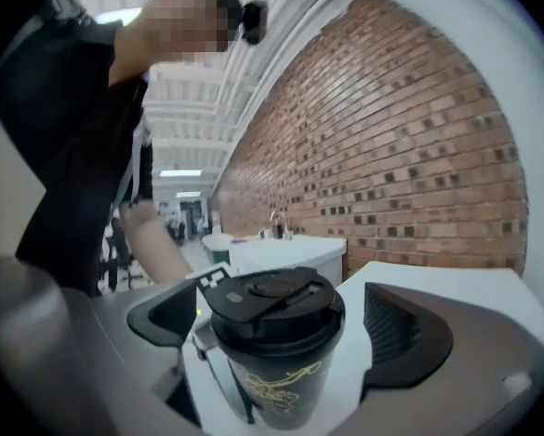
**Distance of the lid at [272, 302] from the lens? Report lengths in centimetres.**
about 7.0 cm

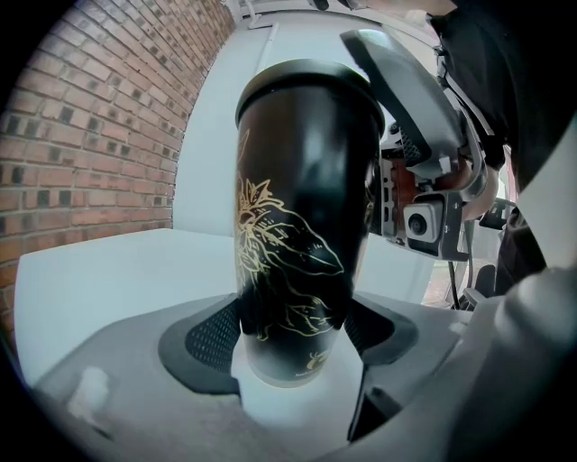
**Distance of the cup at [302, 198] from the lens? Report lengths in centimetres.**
about 5.7 cm

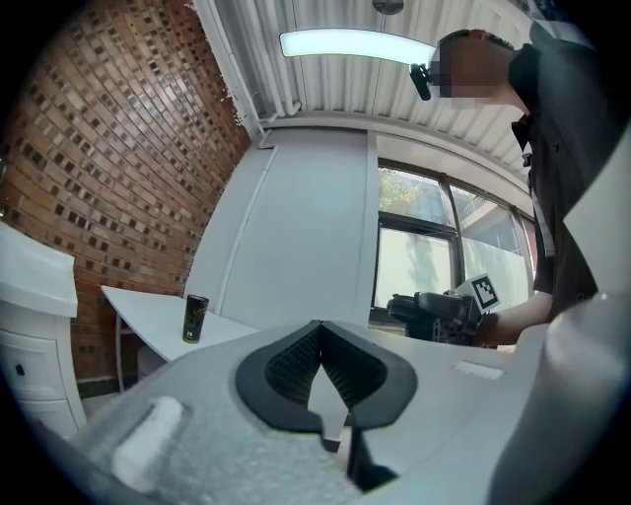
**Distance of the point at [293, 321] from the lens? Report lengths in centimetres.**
about 83.3 cm

